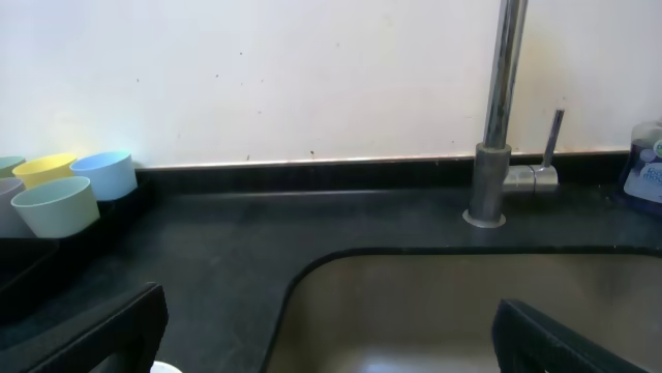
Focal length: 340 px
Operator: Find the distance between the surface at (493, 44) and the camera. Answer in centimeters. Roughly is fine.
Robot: 42
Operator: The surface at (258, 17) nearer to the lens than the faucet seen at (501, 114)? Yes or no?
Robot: No.
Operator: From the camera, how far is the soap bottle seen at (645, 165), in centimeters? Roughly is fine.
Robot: 39
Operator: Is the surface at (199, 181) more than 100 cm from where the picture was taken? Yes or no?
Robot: No.
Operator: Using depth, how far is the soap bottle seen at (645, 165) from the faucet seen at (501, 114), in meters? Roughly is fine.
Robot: 0.20
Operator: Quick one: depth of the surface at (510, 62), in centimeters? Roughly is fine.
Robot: 33
